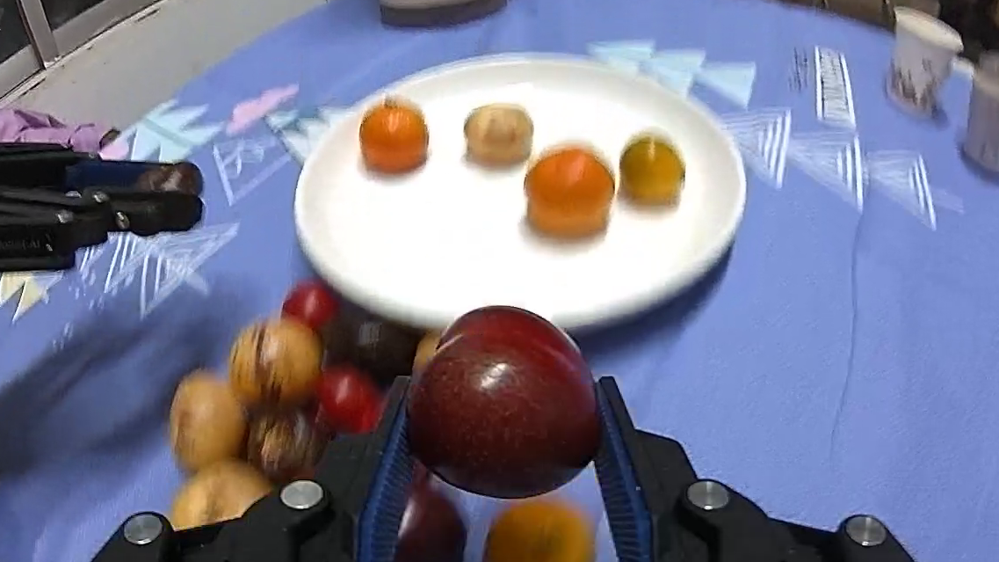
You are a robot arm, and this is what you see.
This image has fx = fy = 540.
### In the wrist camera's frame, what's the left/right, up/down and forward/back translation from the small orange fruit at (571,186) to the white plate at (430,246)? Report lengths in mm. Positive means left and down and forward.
73, 29, 27

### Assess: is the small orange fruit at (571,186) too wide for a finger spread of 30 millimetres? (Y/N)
Y

